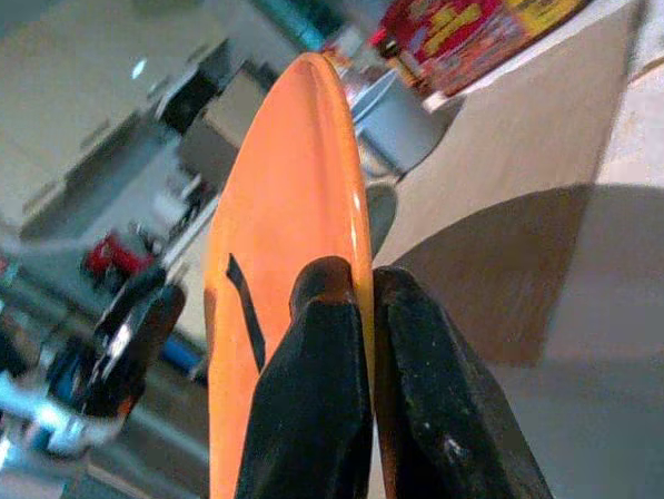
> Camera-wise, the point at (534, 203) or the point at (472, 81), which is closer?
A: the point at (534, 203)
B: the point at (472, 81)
A
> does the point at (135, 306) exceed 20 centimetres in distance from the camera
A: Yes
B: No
A
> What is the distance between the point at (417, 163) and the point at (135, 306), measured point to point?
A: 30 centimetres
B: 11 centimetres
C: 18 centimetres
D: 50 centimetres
A
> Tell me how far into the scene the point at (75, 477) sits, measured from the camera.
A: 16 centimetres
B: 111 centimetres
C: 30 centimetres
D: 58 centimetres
C
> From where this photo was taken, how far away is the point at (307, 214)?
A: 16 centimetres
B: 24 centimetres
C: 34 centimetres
A
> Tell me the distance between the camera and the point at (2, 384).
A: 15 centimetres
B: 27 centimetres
B
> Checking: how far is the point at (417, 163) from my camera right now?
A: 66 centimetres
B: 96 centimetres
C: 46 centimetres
C
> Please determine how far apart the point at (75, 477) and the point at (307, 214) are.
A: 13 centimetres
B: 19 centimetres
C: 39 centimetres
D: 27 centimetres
D
